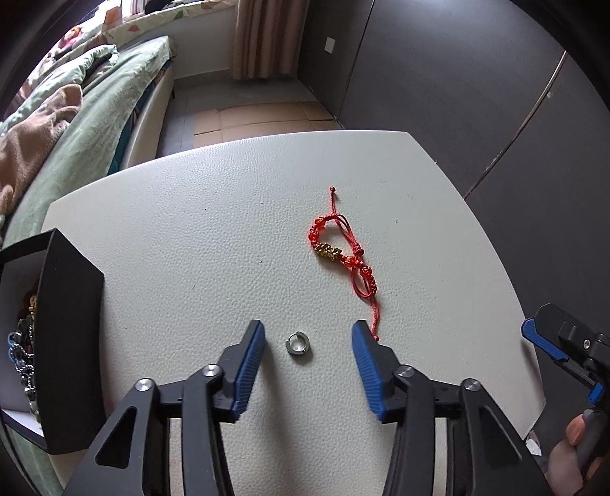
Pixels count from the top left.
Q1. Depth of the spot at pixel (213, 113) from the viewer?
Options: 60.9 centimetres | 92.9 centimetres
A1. 92.9 centimetres

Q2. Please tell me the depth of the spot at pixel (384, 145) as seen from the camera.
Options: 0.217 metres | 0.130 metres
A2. 0.217 metres

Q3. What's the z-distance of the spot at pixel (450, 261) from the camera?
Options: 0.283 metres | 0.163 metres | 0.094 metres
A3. 0.163 metres

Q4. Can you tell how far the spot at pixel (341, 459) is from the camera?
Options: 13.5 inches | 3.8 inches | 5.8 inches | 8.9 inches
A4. 3.8 inches

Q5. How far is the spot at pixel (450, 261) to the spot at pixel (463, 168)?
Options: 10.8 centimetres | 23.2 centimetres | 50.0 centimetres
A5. 50.0 centimetres

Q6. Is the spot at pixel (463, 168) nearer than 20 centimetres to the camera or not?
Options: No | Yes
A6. No

